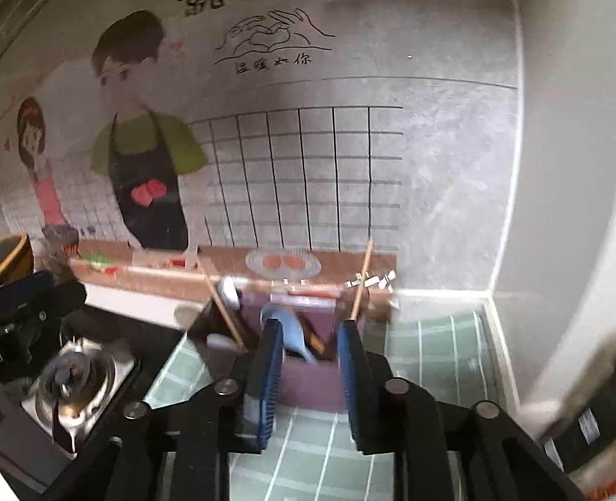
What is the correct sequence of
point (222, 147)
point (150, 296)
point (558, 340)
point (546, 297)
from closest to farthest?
point (558, 340)
point (546, 297)
point (222, 147)
point (150, 296)

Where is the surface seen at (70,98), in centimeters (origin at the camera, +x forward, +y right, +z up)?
(38.6, -44.7, 28.4)

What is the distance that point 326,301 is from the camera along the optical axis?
1.137 feet

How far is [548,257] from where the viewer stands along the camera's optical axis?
22.7cm

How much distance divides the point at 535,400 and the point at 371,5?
1.500ft

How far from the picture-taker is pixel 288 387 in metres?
0.308

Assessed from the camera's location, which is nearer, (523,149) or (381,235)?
(523,149)

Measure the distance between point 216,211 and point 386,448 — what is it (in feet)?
1.366

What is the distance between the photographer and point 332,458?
275 millimetres

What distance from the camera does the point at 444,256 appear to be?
384 mm

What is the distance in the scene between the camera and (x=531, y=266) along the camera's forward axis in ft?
0.869

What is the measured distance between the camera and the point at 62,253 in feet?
2.056

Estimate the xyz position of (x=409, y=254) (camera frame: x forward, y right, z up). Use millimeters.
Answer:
(396, 137, -6)

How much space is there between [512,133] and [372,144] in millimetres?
174

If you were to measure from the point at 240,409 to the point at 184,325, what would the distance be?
45.6 cm

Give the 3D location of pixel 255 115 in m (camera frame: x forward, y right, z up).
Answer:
(0.348, -0.065, 0.167)

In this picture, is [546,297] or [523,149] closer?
[546,297]

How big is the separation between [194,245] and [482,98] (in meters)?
0.468

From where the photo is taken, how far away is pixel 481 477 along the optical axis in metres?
0.046

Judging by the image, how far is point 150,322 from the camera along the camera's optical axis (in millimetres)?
485

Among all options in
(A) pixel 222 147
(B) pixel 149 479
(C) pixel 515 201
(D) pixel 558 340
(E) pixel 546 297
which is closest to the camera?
(B) pixel 149 479

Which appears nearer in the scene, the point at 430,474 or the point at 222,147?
the point at 430,474

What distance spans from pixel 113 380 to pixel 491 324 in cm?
55.2
